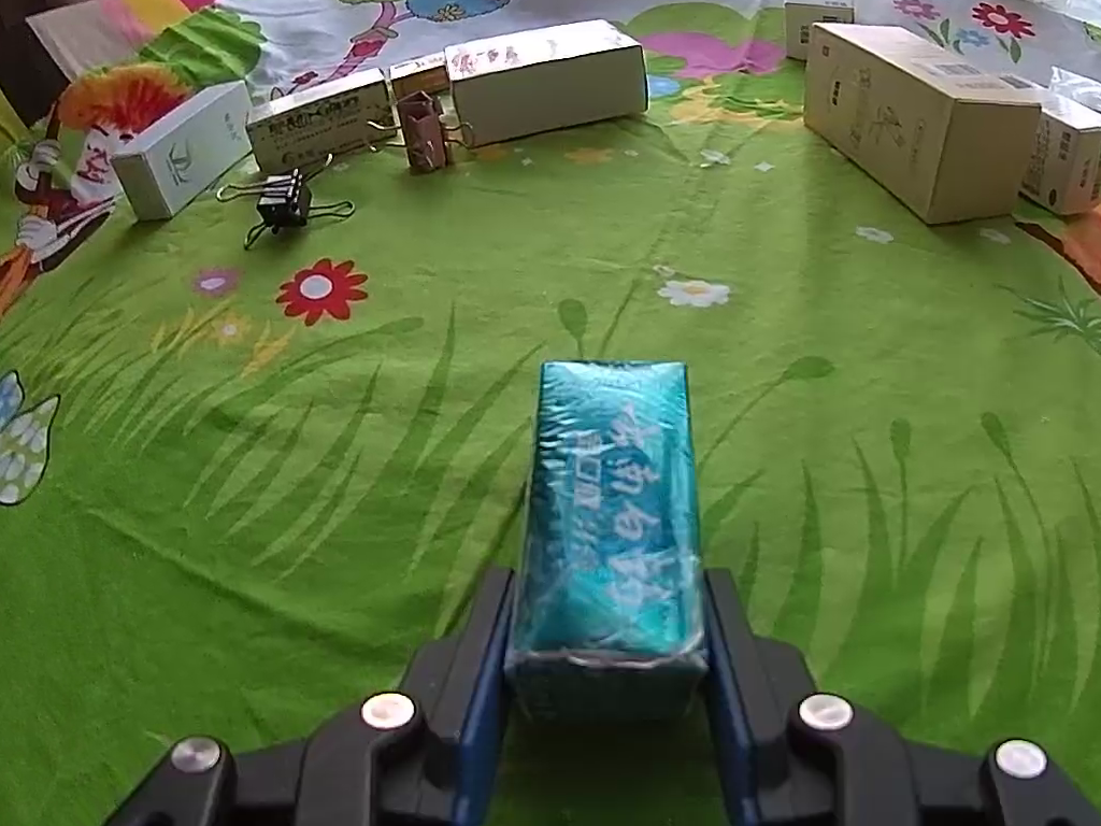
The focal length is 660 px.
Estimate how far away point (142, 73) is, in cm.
33.1
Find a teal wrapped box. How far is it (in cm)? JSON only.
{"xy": [612, 499], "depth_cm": 11.2}
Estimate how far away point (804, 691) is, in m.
0.082
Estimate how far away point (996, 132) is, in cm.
19.3
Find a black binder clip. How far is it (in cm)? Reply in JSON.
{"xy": [284, 203], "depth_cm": 23.0}
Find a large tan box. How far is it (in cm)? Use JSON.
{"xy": [918, 117], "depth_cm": 20.2}
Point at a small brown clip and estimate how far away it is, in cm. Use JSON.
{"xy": [424, 139], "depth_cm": 25.6}
